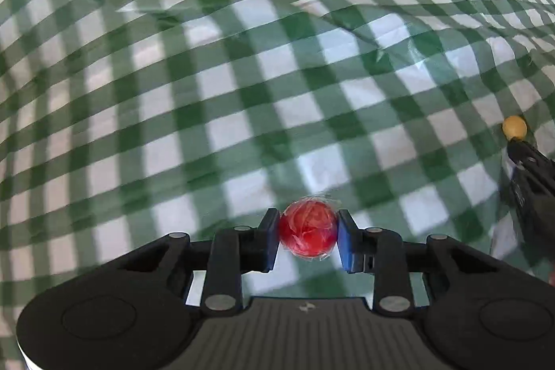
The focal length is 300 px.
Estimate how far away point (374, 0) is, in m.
0.292
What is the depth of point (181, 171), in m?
0.218
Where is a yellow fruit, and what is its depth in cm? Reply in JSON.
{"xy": [514, 126], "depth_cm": 23.0}
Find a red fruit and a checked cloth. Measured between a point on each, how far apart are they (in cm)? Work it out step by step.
Red fruit: pixel (307, 229), depth: about 13.2 cm
Checked cloth: pixel (278, 57), depth: about 27.4 cm
Gap in the image plane: about 12.4 cm
Depth gap = 27.4 - 13.2 = 14.2 cm
Total distance = sqrt(gap in the image plane^2 + depth gap^2) = sqrt(12.4^2 + 14.2^2) = 18.9 cm
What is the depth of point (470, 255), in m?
0.078
